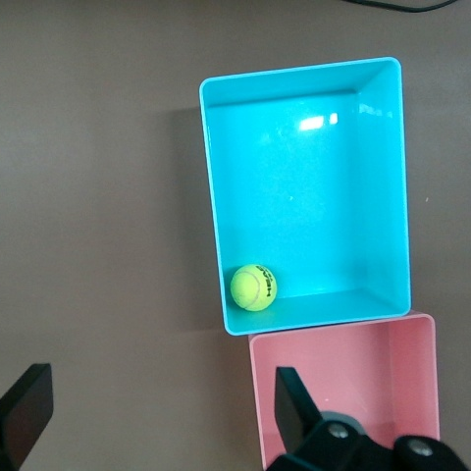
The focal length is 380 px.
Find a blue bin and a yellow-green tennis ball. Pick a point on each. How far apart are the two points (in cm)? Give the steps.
Blue bin: at (305, 142), depth ≈ 55.5 cm
Yellow-green tennis ball: at (253, 284), depth ≈ 52.2 cm
Gap across the image ≈ 21.9 cm
Depth gap = 55.5 − 52.2 = 3.3 cm
Straight-line distance = √(gap across the image² + depth gap²) = √(21.9² + 3.3²) = 22.1 cm
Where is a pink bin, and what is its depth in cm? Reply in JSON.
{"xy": [369, 372], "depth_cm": 59.8}
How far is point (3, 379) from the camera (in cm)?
59.9
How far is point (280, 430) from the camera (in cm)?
13.9
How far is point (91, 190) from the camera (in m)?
0.563
